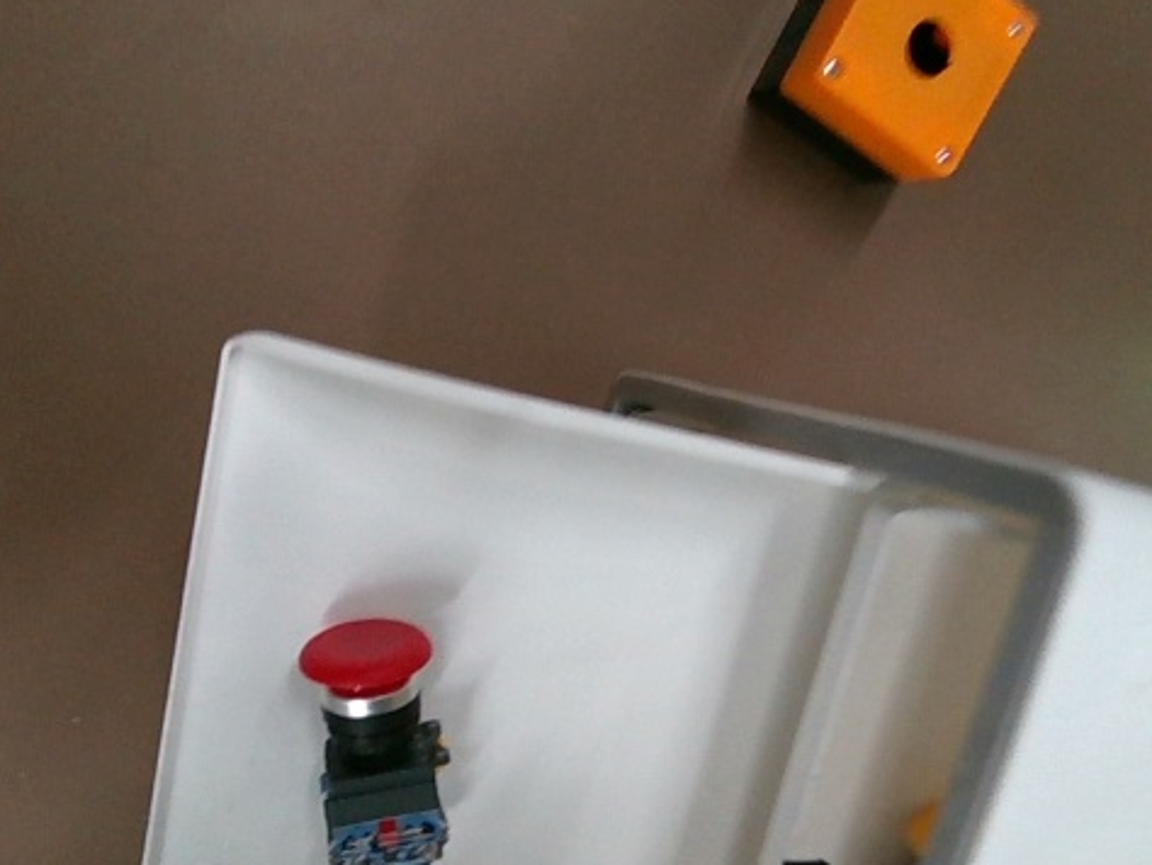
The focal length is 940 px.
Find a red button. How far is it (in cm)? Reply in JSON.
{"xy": [363, 657], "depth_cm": 26.9}
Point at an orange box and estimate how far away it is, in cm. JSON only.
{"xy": [910, 49], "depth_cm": 38.3}
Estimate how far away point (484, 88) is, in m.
0.39
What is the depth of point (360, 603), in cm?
28.5
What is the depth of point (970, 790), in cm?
20.0
